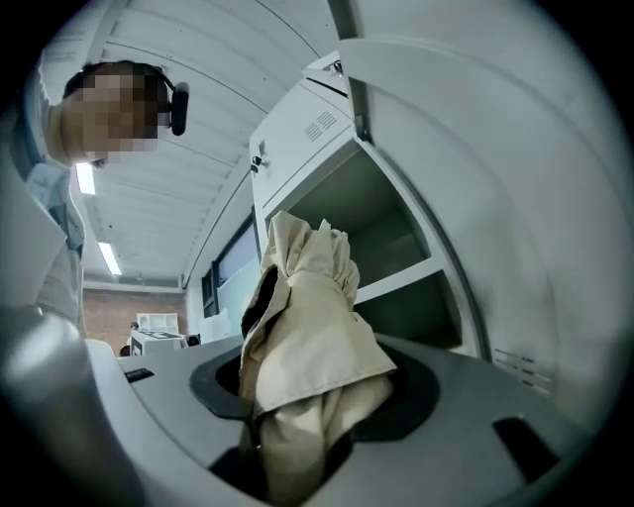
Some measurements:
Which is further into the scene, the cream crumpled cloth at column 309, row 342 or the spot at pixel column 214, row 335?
the spot at pixel column 214, row 335

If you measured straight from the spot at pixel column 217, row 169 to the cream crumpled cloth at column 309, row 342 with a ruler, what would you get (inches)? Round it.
80 inches

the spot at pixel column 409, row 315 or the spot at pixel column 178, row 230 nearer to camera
the spot at pixel column 409, row 315

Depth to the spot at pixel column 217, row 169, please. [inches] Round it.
55 inches

